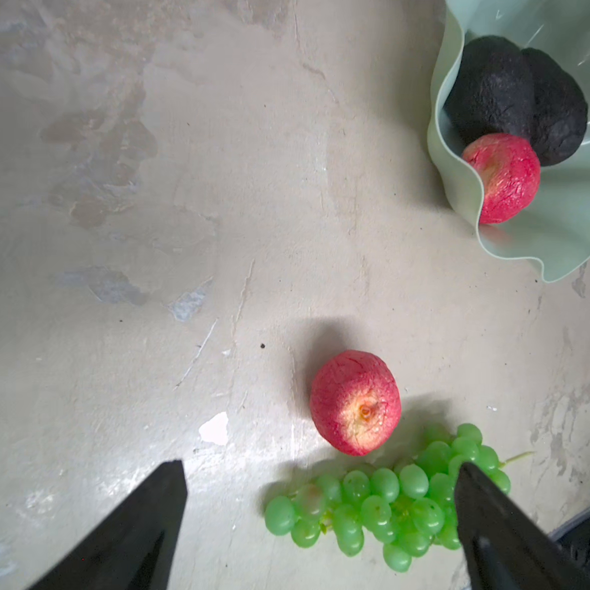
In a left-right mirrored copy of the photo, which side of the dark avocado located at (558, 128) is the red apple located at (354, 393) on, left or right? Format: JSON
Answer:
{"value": "right"}
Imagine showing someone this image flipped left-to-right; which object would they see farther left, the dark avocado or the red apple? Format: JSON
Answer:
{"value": "the dark avocado"}
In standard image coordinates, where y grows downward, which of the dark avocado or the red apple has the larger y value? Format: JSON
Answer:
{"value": "the red apple"}
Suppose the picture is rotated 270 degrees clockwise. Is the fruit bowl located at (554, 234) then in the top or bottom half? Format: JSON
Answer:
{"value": "top"}
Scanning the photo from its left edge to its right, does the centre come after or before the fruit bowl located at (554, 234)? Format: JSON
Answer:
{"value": "before"}
